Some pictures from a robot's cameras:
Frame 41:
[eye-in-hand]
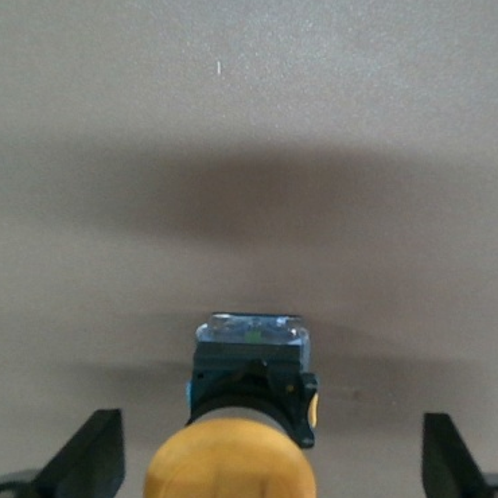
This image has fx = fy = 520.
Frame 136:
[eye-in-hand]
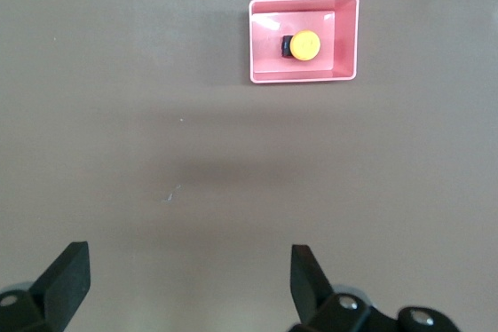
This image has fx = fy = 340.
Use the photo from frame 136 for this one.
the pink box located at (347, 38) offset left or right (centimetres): right 20.0
